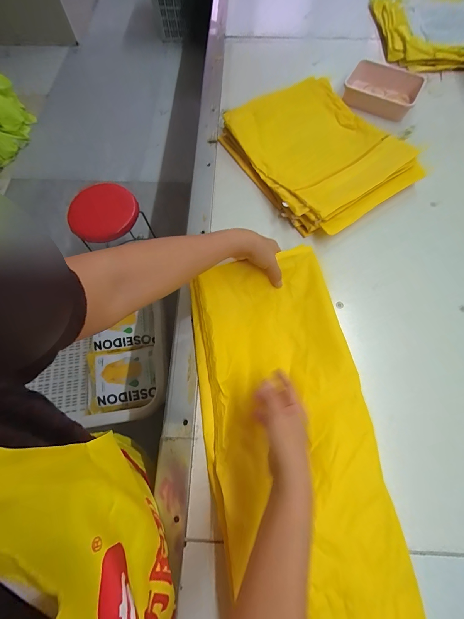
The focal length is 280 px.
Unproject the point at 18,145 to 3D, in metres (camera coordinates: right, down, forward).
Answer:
(-1.297, -0.997, 1.680)

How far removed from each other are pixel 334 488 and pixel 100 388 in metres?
0.998

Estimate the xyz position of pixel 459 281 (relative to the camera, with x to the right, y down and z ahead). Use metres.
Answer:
(0.431, -0.054, 0.524)

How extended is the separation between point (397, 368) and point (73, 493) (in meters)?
0.493

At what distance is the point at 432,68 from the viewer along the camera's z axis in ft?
2.447

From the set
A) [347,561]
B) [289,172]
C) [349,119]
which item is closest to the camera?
[347,561]

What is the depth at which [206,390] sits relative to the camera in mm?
452

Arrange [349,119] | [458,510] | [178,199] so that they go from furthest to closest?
1. [178,199]
2. [349,119]
3. [458,510]

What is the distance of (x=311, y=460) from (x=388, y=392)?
0.190m

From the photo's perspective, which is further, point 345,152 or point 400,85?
point 400,85

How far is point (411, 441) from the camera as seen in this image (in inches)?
17.16

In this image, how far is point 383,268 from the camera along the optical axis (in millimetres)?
541

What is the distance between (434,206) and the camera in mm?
585

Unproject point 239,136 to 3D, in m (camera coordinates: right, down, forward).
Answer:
(0.017, -0.391, 0.625)

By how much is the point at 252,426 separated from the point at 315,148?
0.599 m

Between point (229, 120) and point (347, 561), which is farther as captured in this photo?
point (229, 120)

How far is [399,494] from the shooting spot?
40.7 cm

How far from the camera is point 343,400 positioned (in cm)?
42.4

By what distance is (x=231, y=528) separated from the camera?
1.161 ft

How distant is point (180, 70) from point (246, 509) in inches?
111.54

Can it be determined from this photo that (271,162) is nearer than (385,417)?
No

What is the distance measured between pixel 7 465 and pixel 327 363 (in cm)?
40.9

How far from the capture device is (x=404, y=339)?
49.7 cm
